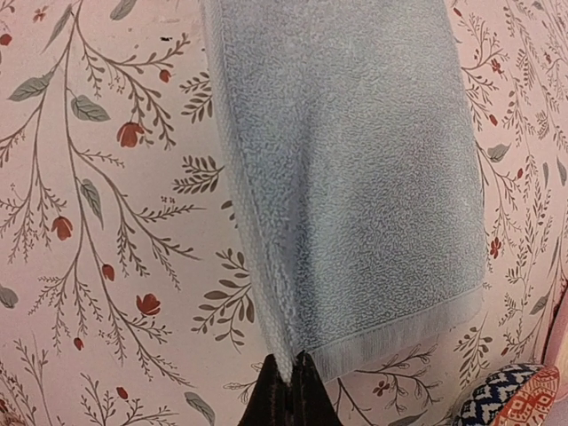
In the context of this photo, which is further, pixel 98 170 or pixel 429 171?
pixel 429 171

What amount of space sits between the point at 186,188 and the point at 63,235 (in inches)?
2.67

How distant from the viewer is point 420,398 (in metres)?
0.18

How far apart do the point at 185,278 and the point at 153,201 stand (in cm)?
3.9

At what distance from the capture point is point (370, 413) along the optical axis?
0.17m

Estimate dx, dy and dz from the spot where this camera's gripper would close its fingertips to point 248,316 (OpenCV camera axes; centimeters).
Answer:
(-1.9, 0.0, 5.0)

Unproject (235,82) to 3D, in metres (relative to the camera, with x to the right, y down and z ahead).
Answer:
(-0.023, -0.060, 0.131)

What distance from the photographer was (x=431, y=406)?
0.595 feet

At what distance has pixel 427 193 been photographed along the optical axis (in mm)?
153

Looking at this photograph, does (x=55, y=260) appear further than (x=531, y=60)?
No

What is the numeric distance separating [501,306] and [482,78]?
175mm

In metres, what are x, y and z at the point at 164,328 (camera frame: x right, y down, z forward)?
(-0.060, 0.058, 0.134)

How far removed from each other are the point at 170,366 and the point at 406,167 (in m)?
0.16

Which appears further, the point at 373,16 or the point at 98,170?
the point at 373,16

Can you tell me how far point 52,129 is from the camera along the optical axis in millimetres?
114

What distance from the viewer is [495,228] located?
0.594 feet

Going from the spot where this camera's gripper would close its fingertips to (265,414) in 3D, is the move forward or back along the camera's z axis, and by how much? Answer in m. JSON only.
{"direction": "back", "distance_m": 0.033}

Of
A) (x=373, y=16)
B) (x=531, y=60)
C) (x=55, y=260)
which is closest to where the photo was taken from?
(x=55, y=260)

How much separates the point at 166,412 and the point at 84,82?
0.590 feet

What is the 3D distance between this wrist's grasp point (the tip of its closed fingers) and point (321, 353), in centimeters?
4.5

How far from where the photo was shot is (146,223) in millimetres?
129

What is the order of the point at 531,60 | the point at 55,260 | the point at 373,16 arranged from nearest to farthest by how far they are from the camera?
the point at 55,260 < the point at 373,16 < the point at 531,60

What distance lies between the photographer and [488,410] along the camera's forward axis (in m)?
0.14

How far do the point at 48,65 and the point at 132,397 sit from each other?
18.3 centimetres

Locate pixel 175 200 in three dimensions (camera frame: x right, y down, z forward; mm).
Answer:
(-50, -5, 132)

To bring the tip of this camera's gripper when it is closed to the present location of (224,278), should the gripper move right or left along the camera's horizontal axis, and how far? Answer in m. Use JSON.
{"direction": "left", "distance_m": 0.030}

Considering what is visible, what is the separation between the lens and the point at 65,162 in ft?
0.38
